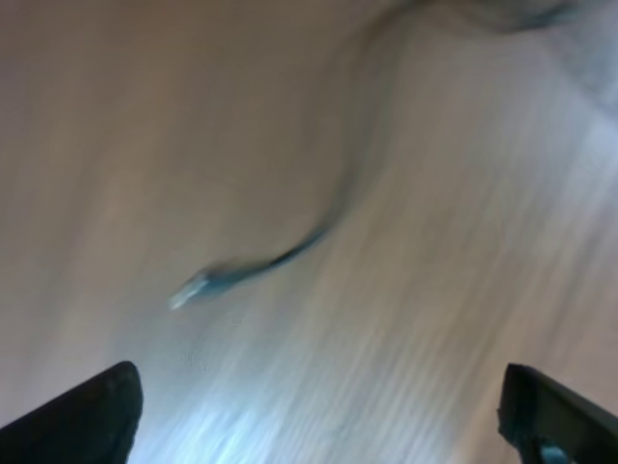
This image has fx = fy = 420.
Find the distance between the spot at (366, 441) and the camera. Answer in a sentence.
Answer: The distance between the lens and the spot at (366, 441) is 25.6 cm.
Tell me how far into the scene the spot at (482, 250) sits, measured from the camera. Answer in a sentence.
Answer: Along the camera's viewing axis, the spot at (482, 250) is 23.4 cm out.
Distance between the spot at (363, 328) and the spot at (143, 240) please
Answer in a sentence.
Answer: The 3D distance between the spot at (363, 328) and the spot at (143, 240) comes to 14.5 cm.
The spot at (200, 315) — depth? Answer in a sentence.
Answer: Along the camera's viewing axis, the spot at (200, 315) is 26.2 cm out.
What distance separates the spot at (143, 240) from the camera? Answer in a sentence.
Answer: Measured from the camera, the spot at (143, 240) is 26.1 cm away.
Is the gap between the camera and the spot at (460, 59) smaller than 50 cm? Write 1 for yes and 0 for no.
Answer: 1
